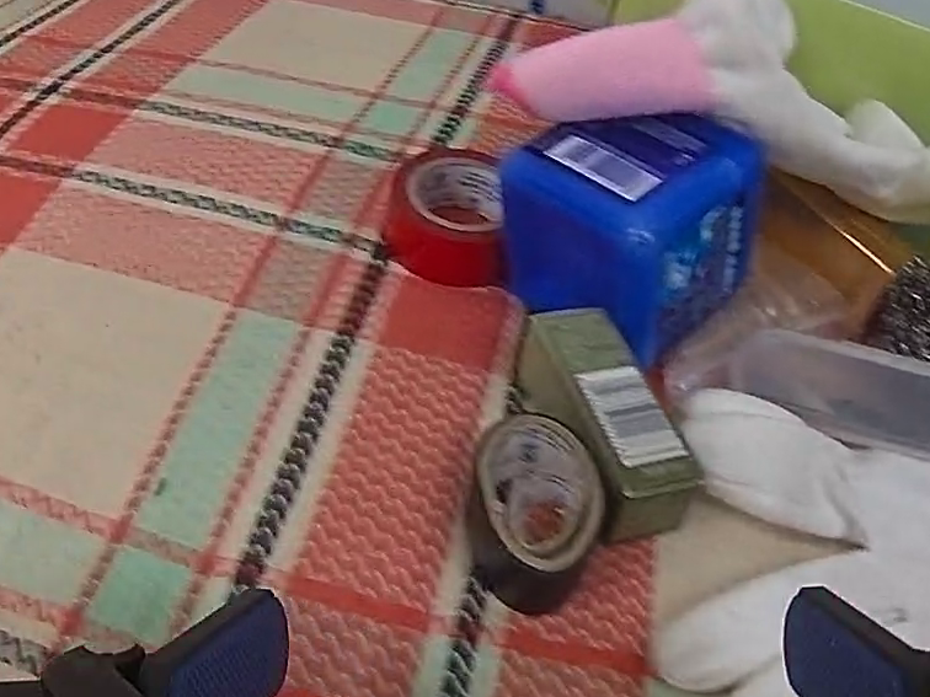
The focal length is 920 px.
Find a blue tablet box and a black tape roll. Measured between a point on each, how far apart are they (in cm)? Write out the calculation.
Blue tablet box: pixel (631, 219), depth ~ 22.1 cm
Black tape roll: pixel (535, 502), depth ~ 20.4 cm
Difference across the image ~ 7.1 cm
Depth difference = 22.1 - 20.4 = 1.7 cm
Straight-line distance = sqrt(difference across the image**2 + depth difference**2) = sqrt(7.1**2 + 1.7**2) = 7.3 cm
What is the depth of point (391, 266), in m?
0.28
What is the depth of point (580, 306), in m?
0.25
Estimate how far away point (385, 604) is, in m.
0.20
